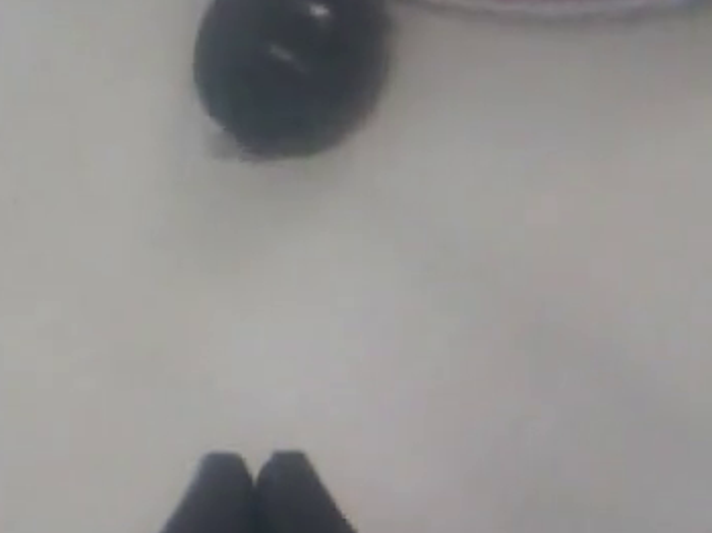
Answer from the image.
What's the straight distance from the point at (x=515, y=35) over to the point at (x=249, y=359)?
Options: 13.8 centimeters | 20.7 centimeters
13.8 centimeters
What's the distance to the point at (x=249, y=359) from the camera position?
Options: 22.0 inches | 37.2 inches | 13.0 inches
13.0 inches
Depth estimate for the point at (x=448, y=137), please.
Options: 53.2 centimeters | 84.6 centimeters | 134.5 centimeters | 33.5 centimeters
33.5 centimeters
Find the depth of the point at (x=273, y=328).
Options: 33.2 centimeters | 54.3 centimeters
33.2 centimeters
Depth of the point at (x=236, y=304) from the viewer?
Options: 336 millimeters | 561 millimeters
336 millimeters
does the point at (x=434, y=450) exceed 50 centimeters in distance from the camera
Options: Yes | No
No
